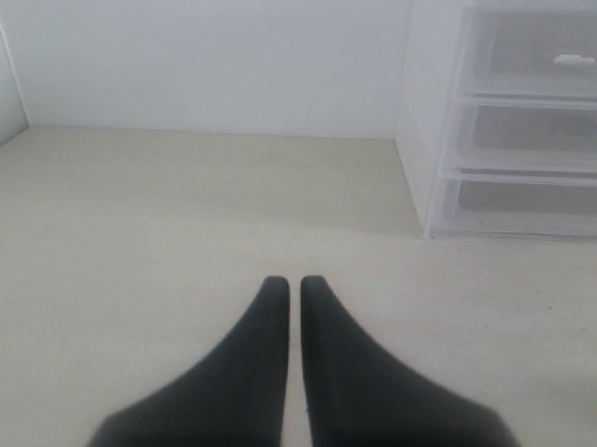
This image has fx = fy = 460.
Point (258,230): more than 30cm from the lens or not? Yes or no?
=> yes
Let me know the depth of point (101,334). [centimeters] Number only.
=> 35.5
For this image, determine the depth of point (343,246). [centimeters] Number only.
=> 45.7
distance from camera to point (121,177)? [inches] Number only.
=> 22.7
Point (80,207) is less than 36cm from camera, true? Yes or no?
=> no
